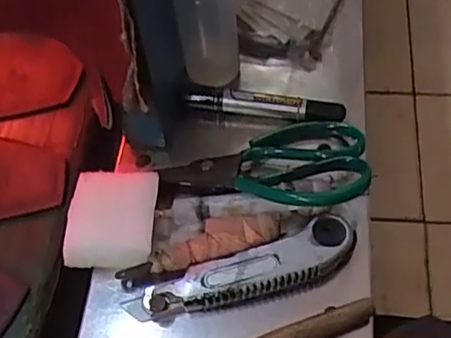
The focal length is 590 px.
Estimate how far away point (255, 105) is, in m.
0.484
